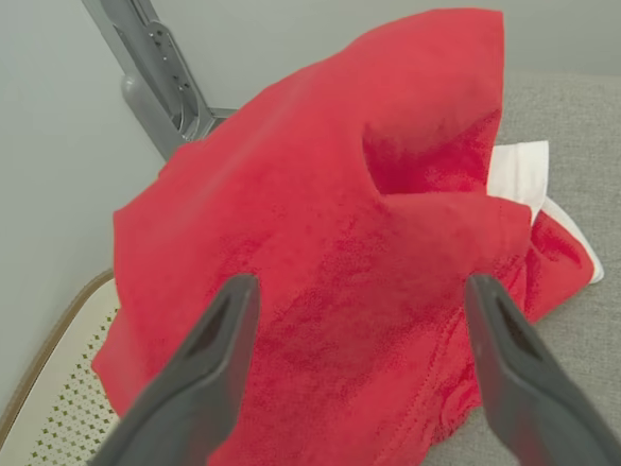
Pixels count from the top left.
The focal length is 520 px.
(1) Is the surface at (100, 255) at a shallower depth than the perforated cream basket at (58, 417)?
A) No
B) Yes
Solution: A) No
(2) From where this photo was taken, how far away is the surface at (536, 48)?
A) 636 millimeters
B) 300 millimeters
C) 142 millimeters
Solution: A) 636 millimeters
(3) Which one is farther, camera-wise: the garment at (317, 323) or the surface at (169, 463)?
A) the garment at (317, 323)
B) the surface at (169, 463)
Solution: A) the garment at (317, 323)
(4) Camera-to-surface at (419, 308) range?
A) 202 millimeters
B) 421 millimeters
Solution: A) 202 millimeters
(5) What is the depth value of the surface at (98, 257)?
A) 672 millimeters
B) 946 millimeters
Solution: A) 672 millimeters
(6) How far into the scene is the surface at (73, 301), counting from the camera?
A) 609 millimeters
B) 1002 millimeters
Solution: A) 609 millimeters
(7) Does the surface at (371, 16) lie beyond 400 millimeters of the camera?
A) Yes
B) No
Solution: A) Yes
